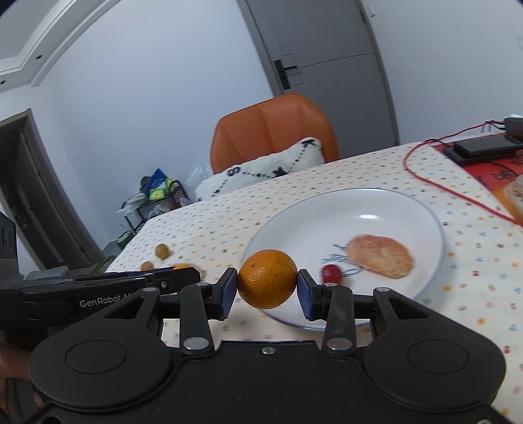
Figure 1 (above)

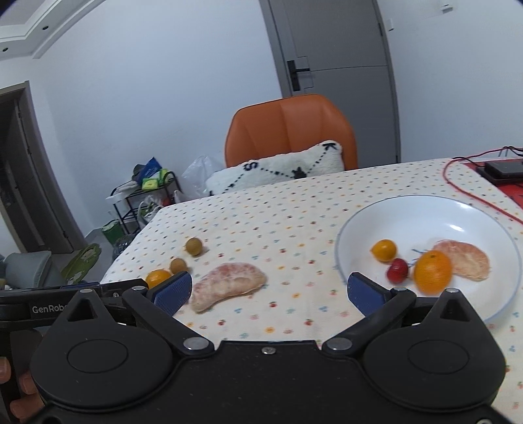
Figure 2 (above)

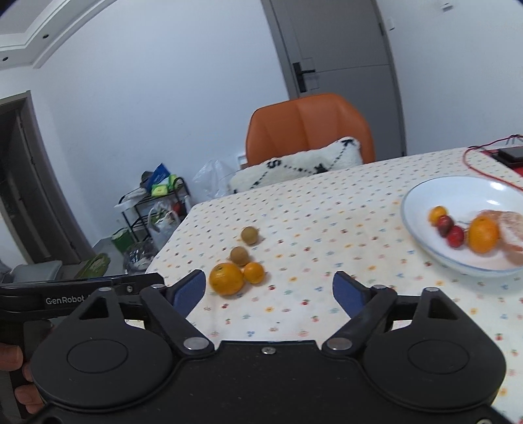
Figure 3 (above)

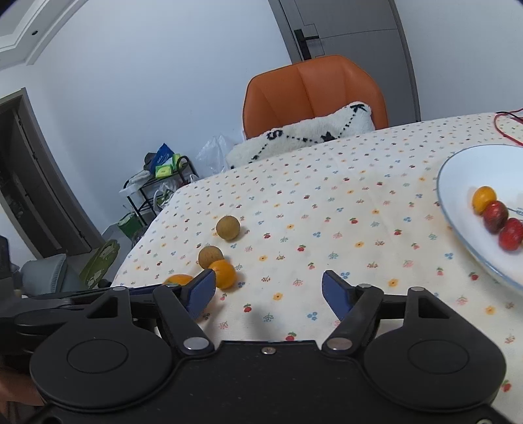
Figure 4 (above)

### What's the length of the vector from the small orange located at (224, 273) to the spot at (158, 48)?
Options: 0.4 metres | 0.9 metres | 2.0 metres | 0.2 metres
2.0 metres

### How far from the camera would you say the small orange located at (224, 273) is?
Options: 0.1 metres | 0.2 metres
0.2 metres

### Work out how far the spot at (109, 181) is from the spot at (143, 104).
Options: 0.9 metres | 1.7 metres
0.9 metres

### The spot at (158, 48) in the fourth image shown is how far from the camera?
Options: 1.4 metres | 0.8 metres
1.4 metres

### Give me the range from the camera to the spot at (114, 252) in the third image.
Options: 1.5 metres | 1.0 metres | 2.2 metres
2.2 metres

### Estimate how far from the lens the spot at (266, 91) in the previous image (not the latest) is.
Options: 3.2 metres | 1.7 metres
1.7 metres

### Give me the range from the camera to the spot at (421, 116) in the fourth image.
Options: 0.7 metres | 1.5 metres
1.5 metres

